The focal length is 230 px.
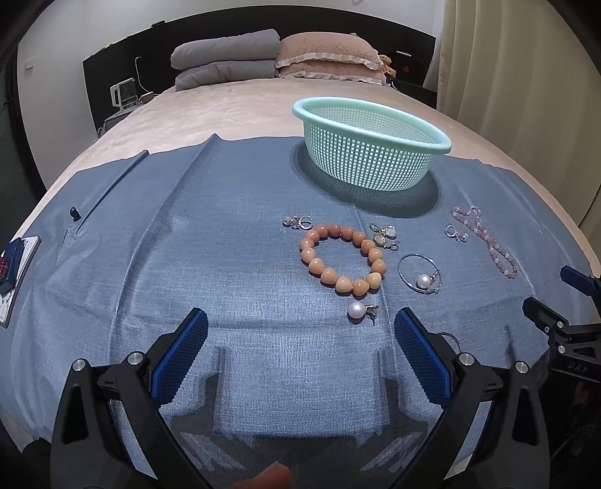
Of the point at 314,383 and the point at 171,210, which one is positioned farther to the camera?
the point at 171,210

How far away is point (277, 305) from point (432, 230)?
0.592 feet

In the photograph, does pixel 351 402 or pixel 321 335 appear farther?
pixel 321 335

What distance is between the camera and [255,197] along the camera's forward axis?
23.7 cm

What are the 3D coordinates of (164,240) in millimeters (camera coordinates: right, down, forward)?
(-123, -4, 187)

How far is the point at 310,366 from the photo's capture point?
0.430ft

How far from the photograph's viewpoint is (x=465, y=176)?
0.317m

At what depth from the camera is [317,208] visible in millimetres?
231

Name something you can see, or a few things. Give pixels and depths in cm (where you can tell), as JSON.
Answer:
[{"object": "mint-green basket", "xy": [370, 146], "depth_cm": 20.0}, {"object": "pink bead necklace", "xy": [488, 238]}, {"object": "pearl earring", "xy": [361, 312], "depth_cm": 14.8}]

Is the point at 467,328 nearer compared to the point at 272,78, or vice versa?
the point at 467,328

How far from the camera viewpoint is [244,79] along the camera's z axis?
40.48 inches

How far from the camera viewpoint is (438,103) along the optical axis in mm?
1279

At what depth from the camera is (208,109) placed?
1.750 ft

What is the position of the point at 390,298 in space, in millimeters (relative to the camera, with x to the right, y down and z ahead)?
(69, 41, 164)

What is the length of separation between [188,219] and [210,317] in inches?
4.17

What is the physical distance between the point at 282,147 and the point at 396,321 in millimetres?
289

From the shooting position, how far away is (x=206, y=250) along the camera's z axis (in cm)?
18.5

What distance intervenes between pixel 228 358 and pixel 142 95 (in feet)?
5.800
